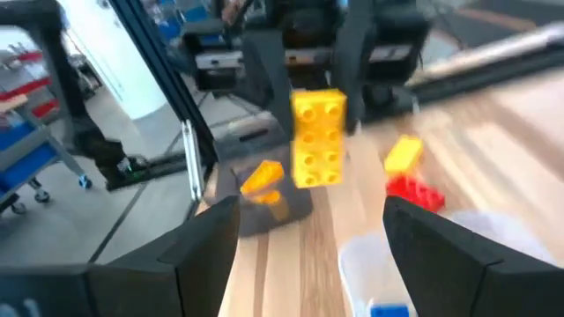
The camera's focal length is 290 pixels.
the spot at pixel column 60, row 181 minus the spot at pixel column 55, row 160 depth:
0.52 meters
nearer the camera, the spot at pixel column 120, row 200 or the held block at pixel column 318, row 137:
The held block at pixel column 318, row 137
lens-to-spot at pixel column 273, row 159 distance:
0.52 meters
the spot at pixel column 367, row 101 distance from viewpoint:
0.55 meters
